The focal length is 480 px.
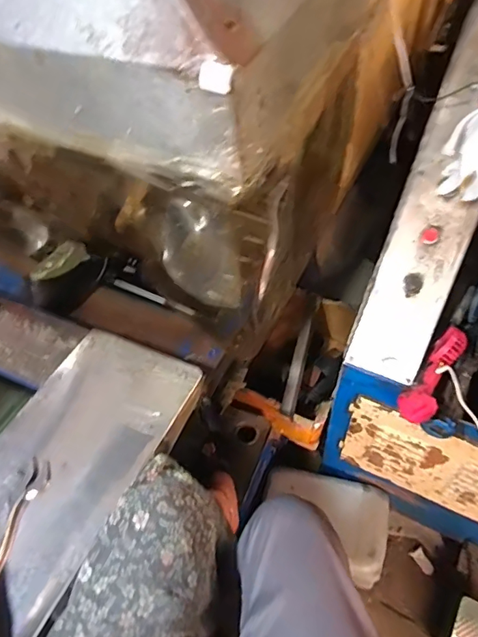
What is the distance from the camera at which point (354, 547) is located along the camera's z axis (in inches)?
44.10

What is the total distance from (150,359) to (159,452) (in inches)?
6.40

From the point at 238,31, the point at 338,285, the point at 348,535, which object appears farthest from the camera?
the point at 338,285

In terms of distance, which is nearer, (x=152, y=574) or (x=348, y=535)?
(x=152, y=574)

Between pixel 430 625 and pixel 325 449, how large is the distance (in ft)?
1.614

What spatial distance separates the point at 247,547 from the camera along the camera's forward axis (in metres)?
0.644

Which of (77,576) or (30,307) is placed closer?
(77,576)

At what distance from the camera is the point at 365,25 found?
870mm

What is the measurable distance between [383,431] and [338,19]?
2.456ft

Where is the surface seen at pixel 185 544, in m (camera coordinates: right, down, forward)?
(-0.065, 0.276, 0.581)

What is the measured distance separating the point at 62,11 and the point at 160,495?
1.904 ft

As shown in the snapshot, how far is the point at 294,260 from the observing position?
3.141 ft

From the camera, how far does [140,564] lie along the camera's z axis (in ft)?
1.802

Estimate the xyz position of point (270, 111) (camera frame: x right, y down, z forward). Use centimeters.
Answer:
(3.9, -25.7, 60.5)

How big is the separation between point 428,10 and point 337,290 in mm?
914

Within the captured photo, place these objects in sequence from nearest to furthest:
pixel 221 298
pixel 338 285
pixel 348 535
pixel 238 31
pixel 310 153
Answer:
pixel 238 31 → pixel 310 153 → pixel 221 298 → pixel 348 535 → pixel 338 285

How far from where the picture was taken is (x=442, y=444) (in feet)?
3.081

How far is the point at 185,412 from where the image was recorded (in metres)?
0.734

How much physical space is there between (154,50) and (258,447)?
0.872 m

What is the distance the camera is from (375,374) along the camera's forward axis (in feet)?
2.945

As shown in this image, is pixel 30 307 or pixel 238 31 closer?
pixel 238 31

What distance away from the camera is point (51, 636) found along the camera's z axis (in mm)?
526

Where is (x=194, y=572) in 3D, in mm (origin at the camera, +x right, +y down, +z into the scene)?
(-54, 310, 583)
